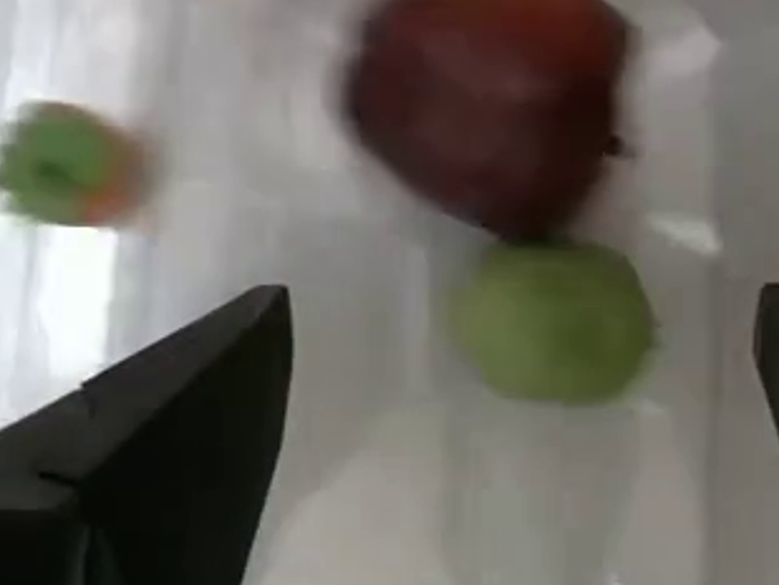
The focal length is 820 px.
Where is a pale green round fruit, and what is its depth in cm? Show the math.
Position in the image: (550, 306)
Endpoints: (553, 245), (553, 399)
Size in the image = 399 - 245 = 154 px
True size ≈ 3.7 cm
Depth = focal length × true size / size in the image = 820 × 3.7 / 154 = 19.7 cm
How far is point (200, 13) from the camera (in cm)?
23.9
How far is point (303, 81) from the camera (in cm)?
24.2
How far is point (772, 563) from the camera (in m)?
0.254
